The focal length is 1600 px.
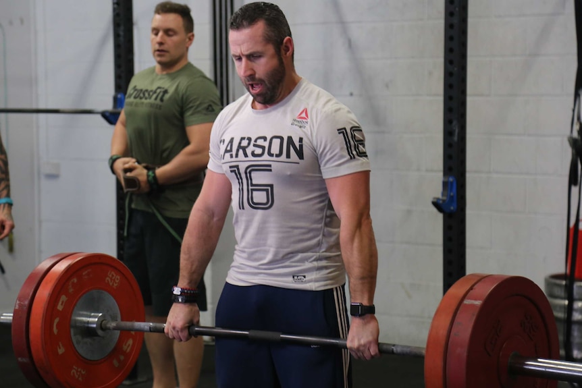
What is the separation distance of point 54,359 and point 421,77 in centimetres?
327

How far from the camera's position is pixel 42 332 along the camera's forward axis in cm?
407

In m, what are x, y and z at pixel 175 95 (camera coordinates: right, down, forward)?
(-0.41, -0.35, 5.70)

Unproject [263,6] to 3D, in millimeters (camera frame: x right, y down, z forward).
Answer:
(-64, -441, 3750)

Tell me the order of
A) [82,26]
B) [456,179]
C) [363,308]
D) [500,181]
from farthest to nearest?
[82,26] → [500,181] → [456,179] → [363,308]

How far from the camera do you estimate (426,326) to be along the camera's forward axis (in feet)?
23.8

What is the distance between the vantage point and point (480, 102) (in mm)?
6844

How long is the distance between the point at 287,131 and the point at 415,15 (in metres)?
3.37

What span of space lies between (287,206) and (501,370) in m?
0.67

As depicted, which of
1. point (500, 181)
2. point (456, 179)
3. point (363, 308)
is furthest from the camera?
point (500, 181)

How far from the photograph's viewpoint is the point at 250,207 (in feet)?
12.6

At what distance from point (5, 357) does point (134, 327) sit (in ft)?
10.7

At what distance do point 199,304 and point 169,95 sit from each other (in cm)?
77

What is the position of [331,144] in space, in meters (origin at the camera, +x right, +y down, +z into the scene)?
(0.09, -0.11, 3.65)

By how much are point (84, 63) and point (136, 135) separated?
8.24 ft

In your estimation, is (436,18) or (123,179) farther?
(436,18)

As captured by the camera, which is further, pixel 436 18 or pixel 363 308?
pixel 436 18

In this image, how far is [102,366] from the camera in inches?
173

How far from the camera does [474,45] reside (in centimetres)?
683

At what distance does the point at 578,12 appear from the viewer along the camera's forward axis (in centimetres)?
468

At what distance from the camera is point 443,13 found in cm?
686

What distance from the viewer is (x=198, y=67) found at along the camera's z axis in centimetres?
777

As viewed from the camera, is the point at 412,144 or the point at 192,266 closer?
the point at 192,266
